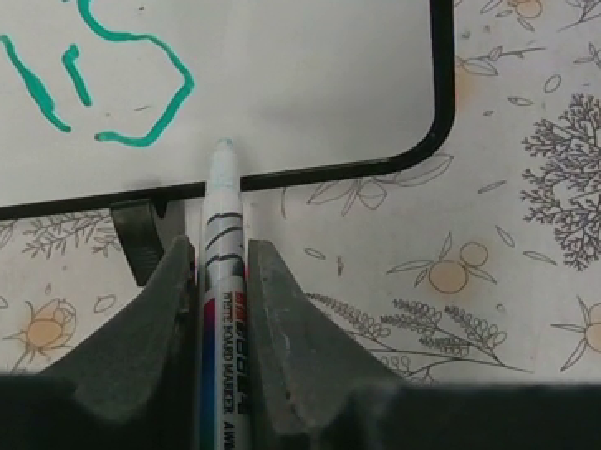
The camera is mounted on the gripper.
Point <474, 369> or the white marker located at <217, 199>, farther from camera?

point <474, 369>

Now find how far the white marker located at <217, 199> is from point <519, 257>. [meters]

0.111 m

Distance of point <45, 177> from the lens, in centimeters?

22.1 cm

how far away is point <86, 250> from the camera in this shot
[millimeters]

250 mm

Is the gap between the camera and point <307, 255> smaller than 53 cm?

yes

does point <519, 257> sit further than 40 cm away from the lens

no

